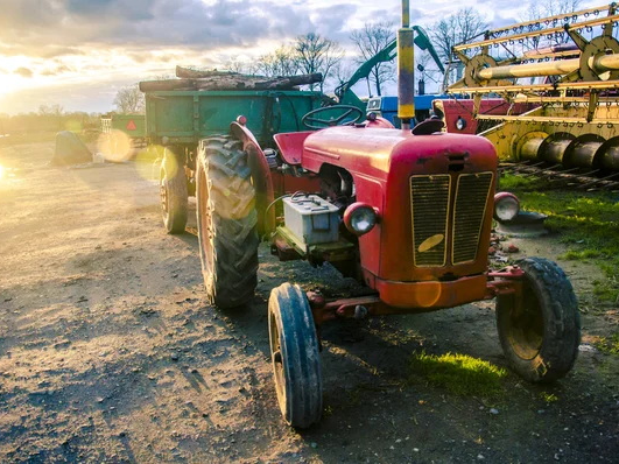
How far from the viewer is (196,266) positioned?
586 centimetres

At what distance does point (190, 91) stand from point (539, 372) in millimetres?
5182

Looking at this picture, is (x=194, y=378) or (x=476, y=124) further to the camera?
(x=476, y=124)

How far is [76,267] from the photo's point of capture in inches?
235

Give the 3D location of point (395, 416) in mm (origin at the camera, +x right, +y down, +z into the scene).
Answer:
(461, 989, 3011)

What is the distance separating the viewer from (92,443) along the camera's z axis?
287 cm

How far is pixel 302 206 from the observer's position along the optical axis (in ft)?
11.3

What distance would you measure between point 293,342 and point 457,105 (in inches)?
395

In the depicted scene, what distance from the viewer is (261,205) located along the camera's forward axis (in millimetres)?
4533

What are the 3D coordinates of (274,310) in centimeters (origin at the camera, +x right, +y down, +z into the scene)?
(-19, 42, 297)

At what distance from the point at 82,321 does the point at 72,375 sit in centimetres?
98

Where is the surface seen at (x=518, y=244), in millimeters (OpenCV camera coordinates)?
(2306, 135, 6241)

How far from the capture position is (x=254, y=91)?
694 cm

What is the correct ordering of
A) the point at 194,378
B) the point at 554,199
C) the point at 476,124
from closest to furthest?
the point at 194,378, the point at 554,199, the point at 476,124

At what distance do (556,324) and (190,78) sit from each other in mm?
6370

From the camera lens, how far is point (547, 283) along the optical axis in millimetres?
3064

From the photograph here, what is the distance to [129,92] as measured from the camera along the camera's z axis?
4944cm

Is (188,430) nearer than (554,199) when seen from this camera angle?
Yes

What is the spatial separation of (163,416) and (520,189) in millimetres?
7964

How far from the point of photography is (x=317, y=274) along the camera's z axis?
17.5 feet

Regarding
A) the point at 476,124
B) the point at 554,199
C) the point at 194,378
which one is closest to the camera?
the point at 194,378

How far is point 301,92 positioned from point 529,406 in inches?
193

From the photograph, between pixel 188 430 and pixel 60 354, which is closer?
pixel 188 430
